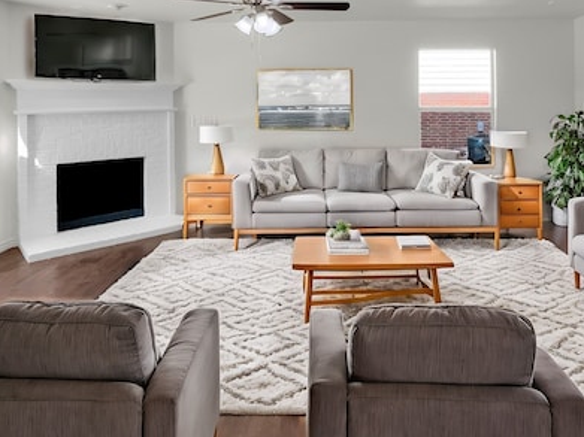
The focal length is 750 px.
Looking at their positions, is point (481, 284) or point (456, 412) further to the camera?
point (481, 284)

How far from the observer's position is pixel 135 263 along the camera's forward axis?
663 cm

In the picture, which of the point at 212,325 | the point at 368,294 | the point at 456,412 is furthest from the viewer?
the point at 368,294

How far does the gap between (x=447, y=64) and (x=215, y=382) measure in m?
6.64

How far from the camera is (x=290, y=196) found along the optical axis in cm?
755

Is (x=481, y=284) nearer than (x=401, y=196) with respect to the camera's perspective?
Yes

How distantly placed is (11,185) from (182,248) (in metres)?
1.76

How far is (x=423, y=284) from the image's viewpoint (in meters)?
5.48

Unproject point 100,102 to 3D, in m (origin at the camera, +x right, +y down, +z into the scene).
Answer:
(-2.00, -1.22, 8.03)

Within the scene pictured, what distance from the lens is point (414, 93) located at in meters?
8.56

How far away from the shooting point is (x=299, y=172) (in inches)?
320

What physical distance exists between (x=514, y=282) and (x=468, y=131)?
327 centimetres

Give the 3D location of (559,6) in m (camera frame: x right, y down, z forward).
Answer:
(2.58, -2.04, 7.33)

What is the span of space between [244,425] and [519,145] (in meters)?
5.50

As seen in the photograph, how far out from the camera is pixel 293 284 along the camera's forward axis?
5713 mm

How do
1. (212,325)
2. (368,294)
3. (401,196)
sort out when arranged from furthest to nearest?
(401,196) → (368,294) → (212,325)

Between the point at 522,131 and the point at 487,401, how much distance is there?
685 cm

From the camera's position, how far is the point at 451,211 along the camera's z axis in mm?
7172

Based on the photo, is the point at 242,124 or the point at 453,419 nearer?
the point at 453,419

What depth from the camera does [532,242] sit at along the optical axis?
24.4ft

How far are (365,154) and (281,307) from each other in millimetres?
3420

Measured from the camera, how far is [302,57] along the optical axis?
28.0 ft

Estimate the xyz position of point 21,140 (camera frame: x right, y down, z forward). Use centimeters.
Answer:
(-259, -74, 734)
